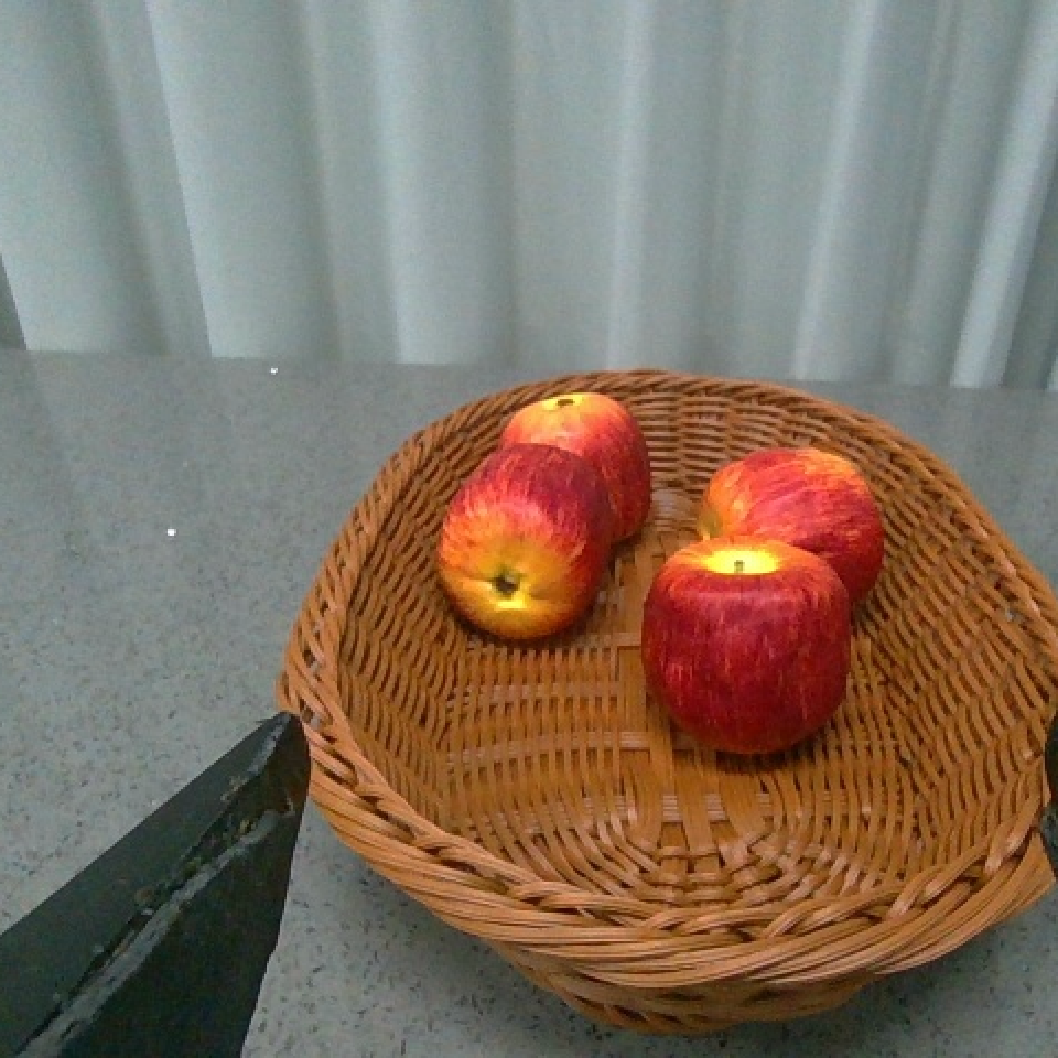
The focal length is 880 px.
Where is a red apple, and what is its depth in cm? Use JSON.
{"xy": [523, 545], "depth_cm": 31.6}
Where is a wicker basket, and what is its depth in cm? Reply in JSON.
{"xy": [679, 887], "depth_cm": 24.5}
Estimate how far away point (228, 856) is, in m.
0.080
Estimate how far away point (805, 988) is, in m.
0.178
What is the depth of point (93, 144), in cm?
63.8
